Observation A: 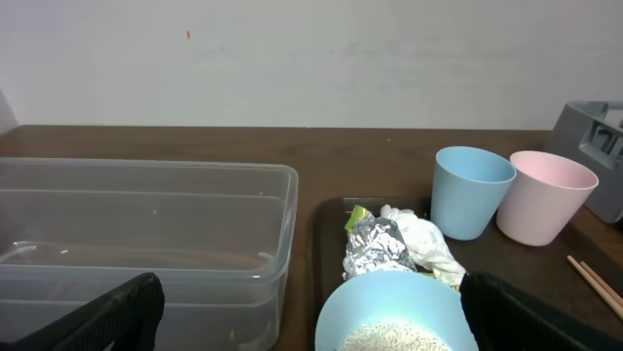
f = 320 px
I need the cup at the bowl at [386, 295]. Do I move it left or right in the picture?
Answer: left
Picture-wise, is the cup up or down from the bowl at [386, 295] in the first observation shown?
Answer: up
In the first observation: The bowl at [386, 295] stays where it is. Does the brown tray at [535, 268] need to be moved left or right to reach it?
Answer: left
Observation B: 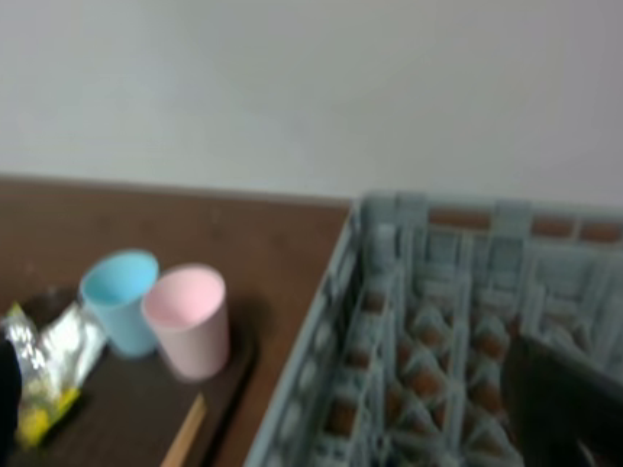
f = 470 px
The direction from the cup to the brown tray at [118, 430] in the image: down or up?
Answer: down
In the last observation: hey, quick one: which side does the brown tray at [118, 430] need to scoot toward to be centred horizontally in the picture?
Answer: right
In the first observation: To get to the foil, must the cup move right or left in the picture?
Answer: left
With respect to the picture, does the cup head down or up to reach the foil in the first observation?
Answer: down
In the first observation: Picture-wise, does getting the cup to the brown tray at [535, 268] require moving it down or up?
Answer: down
